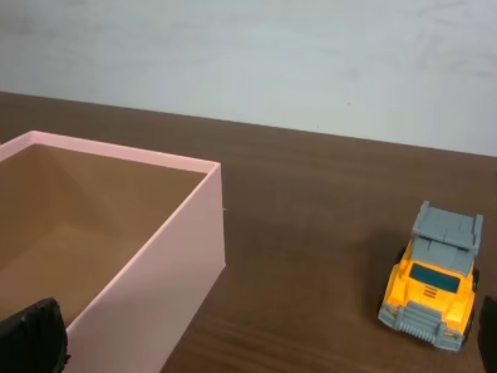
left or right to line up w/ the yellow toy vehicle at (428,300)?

right

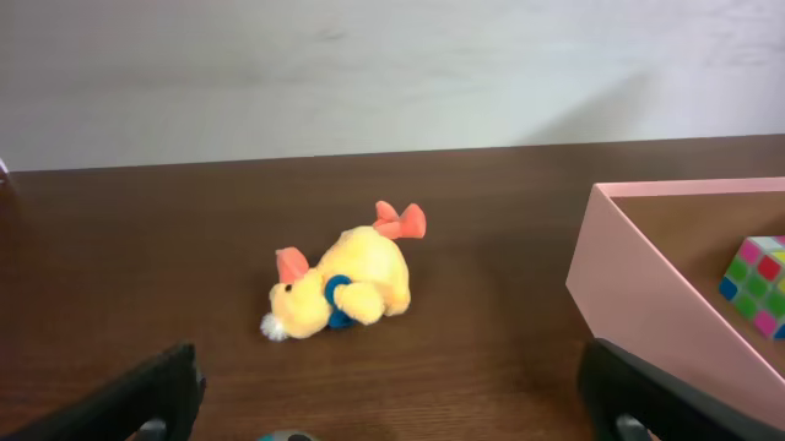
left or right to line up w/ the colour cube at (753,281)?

right

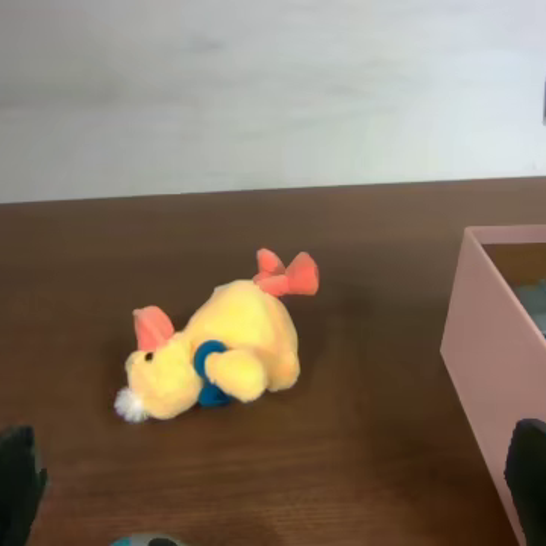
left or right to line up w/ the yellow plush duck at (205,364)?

left

